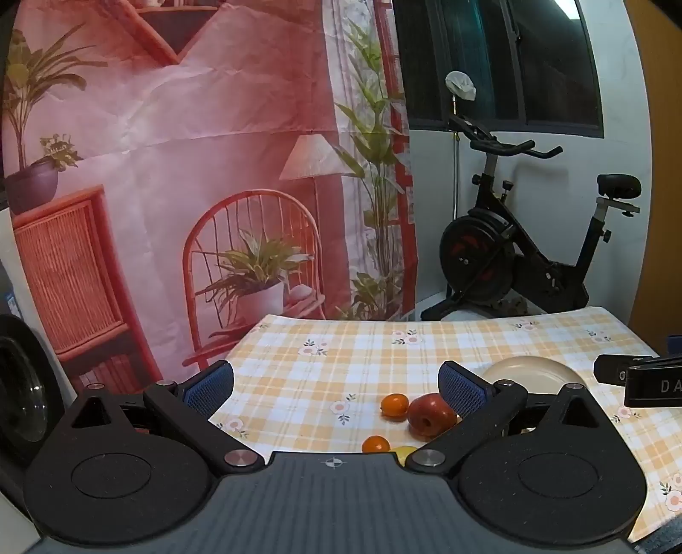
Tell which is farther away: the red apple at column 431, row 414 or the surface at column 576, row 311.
That's the surface at column 576, row 311.
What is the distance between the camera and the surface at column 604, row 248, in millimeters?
Roughly 1091 mm.
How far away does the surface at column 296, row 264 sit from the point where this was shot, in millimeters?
It's roughly 860 mm from the lens.
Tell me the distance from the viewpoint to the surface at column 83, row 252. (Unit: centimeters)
The camera is 46.5 cm from the surface at column 83, row 252.
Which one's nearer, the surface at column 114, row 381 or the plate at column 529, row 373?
Looks like the plate at column 529, row 373.
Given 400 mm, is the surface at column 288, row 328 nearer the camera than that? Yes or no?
no
